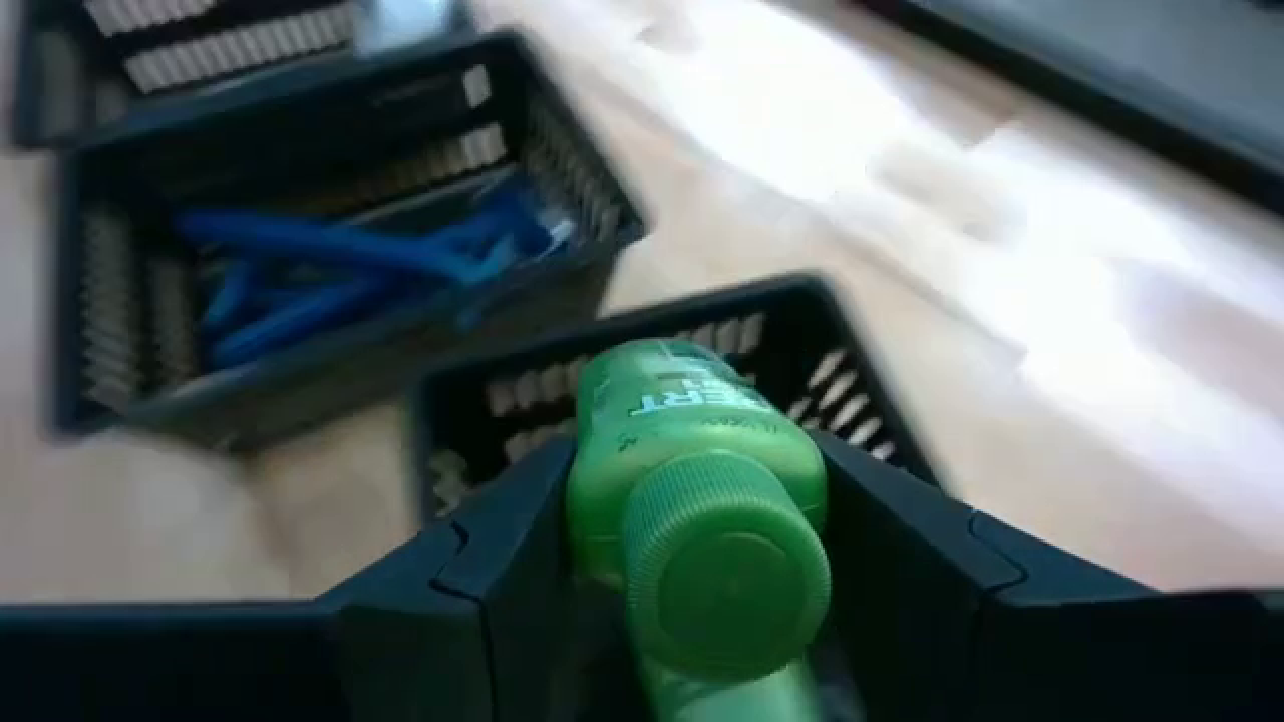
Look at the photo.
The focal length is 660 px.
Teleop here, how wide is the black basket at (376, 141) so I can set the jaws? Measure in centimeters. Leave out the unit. 15.3
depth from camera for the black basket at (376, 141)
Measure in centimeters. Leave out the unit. 23.8
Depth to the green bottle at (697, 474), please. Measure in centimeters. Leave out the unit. 7.7
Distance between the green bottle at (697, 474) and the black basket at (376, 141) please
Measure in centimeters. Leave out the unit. 21.3
